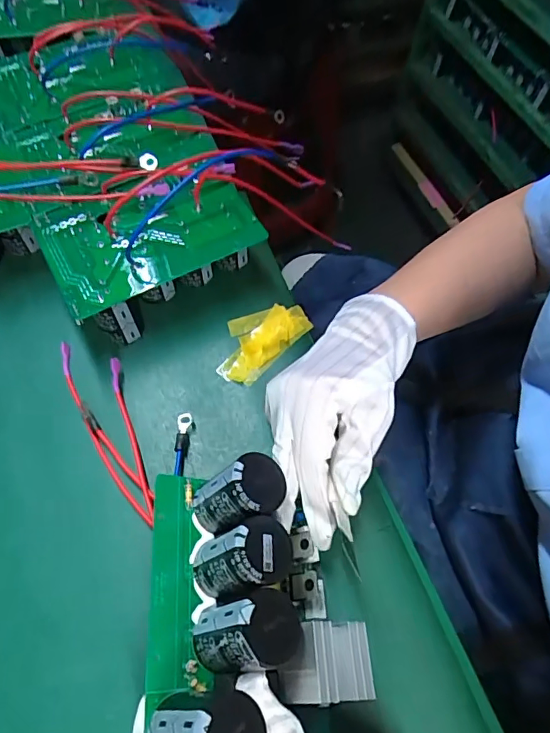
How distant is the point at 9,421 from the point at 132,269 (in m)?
0.148

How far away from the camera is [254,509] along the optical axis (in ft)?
0.831

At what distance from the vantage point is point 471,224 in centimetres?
39.8

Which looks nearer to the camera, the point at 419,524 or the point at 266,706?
the point at 266,706

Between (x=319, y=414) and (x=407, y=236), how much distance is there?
1.418 m

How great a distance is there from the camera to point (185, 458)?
1.161 feet

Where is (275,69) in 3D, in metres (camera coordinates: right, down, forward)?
(-0.001, -0.520, 0.879)

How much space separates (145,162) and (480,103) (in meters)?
1.021

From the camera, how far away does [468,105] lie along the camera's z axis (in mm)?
1132

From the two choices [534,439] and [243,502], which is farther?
[534,439]

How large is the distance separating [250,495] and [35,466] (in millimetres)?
185

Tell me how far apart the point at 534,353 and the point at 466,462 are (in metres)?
0.116

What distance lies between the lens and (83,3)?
52.8cm

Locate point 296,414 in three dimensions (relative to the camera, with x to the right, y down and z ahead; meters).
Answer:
(0.013, 0.029, 0.289)

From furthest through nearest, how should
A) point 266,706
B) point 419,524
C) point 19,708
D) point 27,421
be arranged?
point 419,524
point 27,421
point 19,708
point 266,706

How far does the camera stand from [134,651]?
0.963 feet

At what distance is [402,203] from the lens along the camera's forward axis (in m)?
1.509

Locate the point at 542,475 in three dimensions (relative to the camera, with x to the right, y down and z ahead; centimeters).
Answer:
(17.2, 7.1, 31.3)

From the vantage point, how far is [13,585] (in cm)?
31.2

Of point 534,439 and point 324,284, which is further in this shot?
point 324,284

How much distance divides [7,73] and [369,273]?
42.1 centimetres

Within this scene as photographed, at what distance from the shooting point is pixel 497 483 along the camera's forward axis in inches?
15.29

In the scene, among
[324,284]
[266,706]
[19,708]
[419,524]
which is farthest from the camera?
[324,284]
